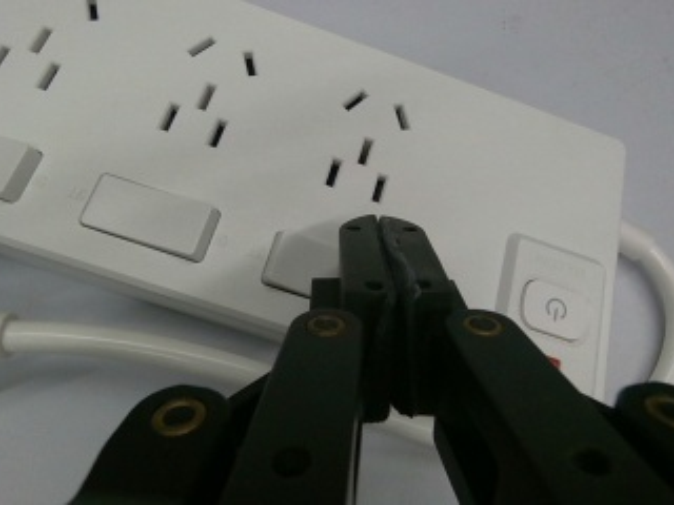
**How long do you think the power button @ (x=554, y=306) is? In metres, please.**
0.018

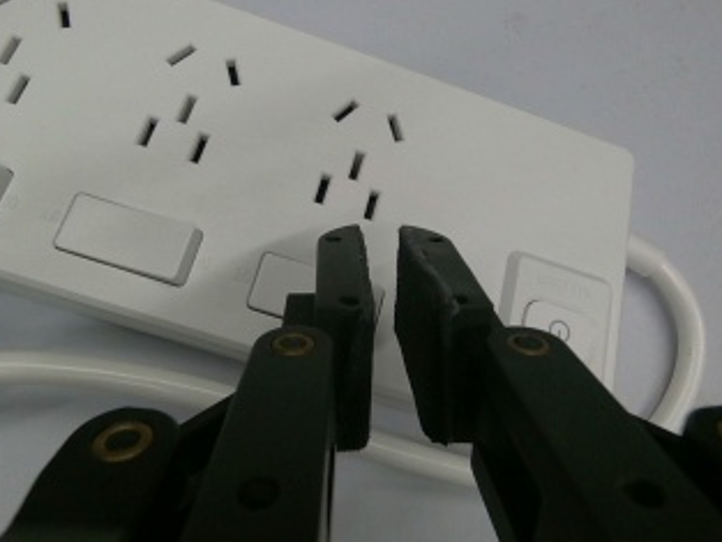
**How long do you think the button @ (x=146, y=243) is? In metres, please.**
0.030

